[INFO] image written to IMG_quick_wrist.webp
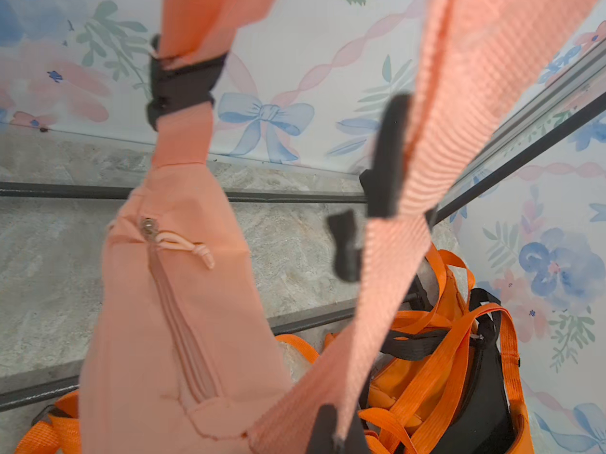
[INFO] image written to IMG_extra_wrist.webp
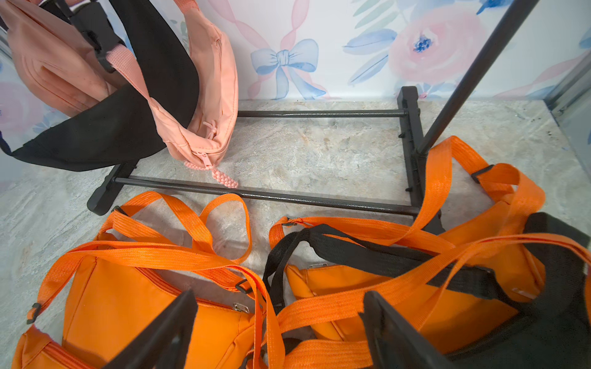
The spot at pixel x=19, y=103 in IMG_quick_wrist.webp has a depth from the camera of 392 mm.
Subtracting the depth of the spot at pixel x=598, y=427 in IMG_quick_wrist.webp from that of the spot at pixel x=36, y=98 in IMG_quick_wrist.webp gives -134 mm.
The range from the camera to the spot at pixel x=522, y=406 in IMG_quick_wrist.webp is 499 mm.
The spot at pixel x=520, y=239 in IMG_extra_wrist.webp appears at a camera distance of 192 mm.
